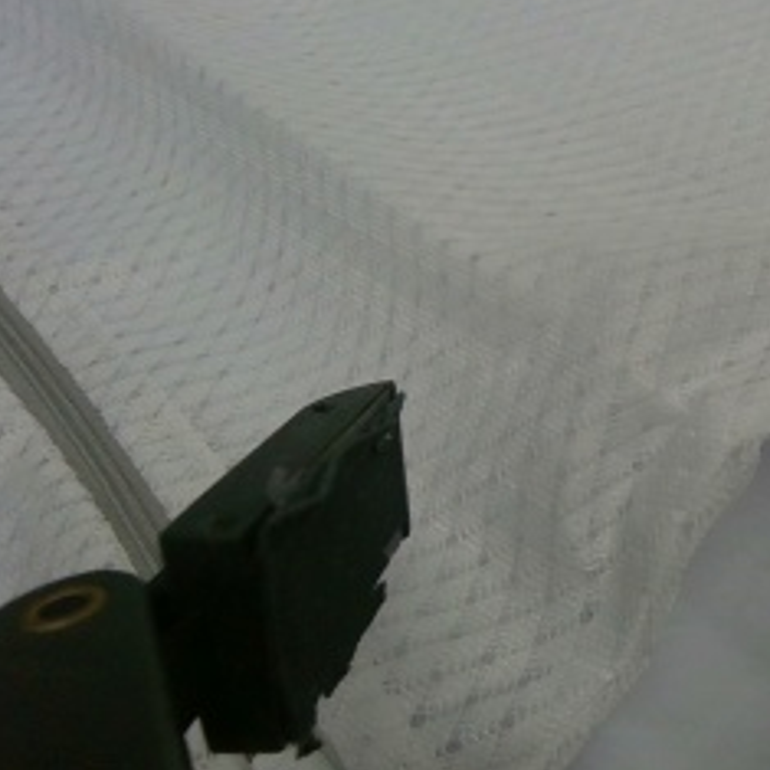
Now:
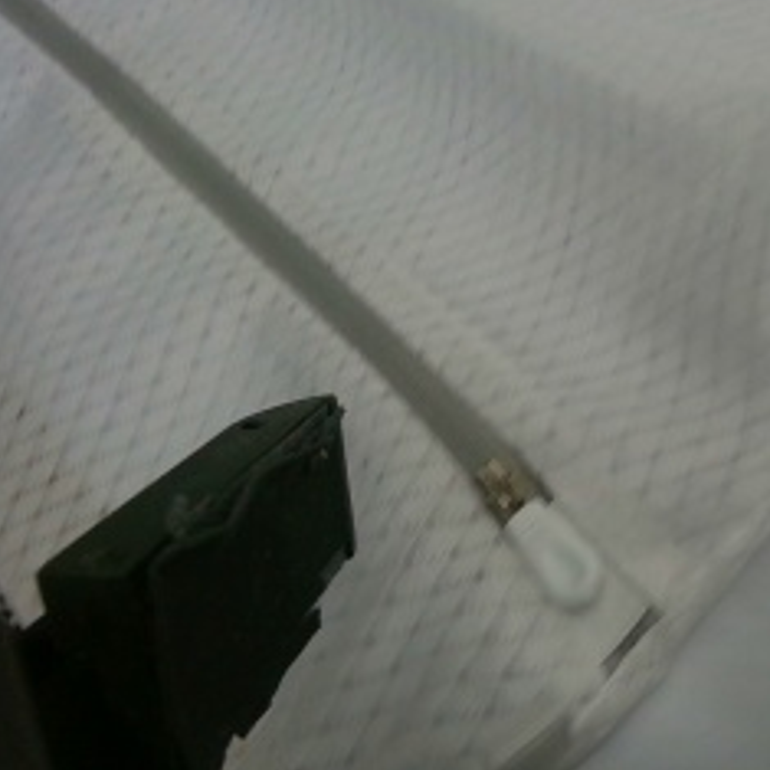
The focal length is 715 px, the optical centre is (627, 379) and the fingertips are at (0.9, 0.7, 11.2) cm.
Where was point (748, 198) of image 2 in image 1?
[562, 371]
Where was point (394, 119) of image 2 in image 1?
[199, 232]
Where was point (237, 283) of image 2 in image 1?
out of view
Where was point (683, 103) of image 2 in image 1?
[500, 252]
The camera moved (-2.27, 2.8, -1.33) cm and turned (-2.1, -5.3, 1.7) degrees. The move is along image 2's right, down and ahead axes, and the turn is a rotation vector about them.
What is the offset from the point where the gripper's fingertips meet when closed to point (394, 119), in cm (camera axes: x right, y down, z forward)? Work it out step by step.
Same point in image 1: (199, 232)
Lens distortion: small
Without the rotation = (199, 232) rotated by (2.1, 5.3, -1.7) degrees = (277, 224)
Parallax in x = 277 - 394 = -117 px
Pixels from centre = 277 - 627 = -350 px
Depth = (focal length * move right - pixels from centre * move ahead) / parallax = (715 * (-2.27) - (-350) * (-1.33)) / (-117) = (-1623.05 - 465.5) / (-117) = -2088.55 / (-117) = 17.9 cm
Right of the camera = (x - centre x) * depth / focal length = (394 - 627) * 17.9 / 715 = -5.8 cm
Down from the camera = (y - centre y) * depth / focal length = (119 - 379) * 17.9 / 715 = -6.5 cm
Offset = (right, down, depth) - fingertips = (-5.8, -6.5, 17.9) - (0.9, 0.7, 11.2) = (-6.7, -7.2, 6.7) cm
Would the fingertips close on that exact spot? no
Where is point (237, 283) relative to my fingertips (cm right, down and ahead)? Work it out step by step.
Same point in image 1: out of view, so can't triangulate
Depth ~ 16.1 cm
Right of the camera = (x - centre x) * depth / focal length = (237 - 627) * 16.1 / 715 = -8.8 cm
Down from the camera = (y - centre y) * depth / focal length = (283 - 379) * 16.1 / 715 = -2.2 cm
Offset = (right, down, depth) - fingertips = (-8.8, -2.2, 16.1) - (0.9, 0.7, 11.2) = (-9.7, -2.9, 4.9) cm
Would the fingertips close on that exact spot? no
